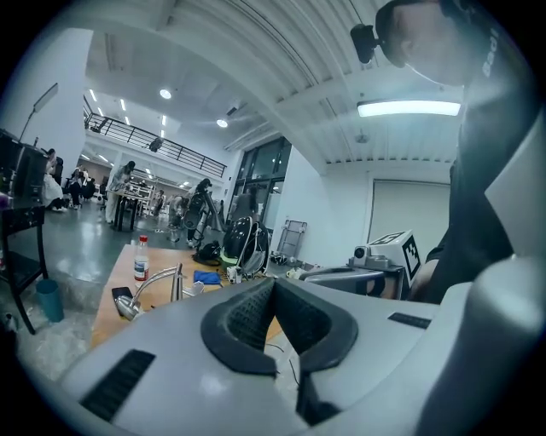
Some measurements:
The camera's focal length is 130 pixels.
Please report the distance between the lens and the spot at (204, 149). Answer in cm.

~510.7 centimeters.

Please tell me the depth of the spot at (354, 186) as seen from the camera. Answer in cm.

~250.8 centimeters.

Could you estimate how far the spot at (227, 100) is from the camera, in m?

~3.084 meters.

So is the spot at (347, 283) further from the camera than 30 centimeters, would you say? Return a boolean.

False

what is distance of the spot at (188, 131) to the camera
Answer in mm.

~4375 millimeters.

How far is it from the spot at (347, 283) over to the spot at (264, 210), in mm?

~4360 millimeters.

